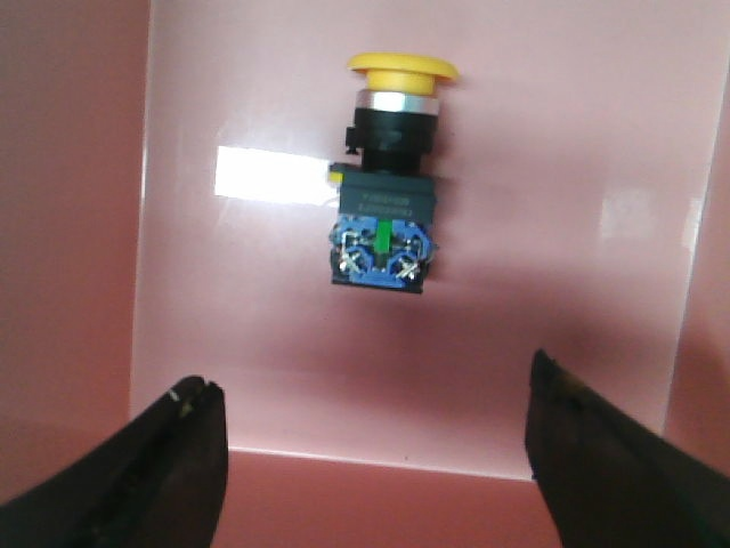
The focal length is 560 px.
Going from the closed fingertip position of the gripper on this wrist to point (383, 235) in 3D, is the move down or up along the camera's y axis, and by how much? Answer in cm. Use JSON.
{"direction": "up", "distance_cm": 4.0}

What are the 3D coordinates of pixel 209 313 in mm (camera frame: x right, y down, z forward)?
(-61, 21, 226)

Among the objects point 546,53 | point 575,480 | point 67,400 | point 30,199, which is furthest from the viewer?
point 546,53

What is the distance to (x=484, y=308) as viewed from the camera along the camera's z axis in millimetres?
226

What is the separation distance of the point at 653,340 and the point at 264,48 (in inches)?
7.50

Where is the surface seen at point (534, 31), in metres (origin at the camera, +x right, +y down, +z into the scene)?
(0.065, -0.086, 0.212)

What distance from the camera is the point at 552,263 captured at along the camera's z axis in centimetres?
22.3

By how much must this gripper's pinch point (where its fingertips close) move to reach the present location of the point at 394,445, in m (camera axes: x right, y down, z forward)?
(0.010, 0.045, 0.117)

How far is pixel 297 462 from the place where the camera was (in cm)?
23.1

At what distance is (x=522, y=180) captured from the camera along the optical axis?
0.22m

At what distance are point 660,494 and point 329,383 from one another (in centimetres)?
16.9

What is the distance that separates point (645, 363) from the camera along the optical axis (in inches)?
8.98

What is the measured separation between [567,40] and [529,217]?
0.07 meters

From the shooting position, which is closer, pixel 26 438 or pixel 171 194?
pixel 26 438

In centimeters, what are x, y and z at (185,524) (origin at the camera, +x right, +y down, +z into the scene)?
(-3.0, 4.5, 9.6)

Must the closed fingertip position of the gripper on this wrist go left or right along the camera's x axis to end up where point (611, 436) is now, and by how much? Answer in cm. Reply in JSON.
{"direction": "right", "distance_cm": 3.4}

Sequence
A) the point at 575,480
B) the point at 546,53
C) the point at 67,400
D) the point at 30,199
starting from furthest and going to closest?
1. the point at 546,53
2. the point at 67,400
3. the point at 30,199
4. the point at 575,480

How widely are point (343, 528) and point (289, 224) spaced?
11.3 centimetres

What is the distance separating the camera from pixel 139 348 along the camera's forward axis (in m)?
0.23

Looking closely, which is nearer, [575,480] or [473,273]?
[575,480]

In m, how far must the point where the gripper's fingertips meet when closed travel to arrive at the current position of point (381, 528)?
0.11

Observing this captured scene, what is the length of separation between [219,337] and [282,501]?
67 mm

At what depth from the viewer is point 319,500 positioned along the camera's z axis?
0.696 ft

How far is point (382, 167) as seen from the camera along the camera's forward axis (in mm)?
189

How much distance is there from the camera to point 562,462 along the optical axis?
3.84 inches

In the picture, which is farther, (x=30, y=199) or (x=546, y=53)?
(x=546, y=53)
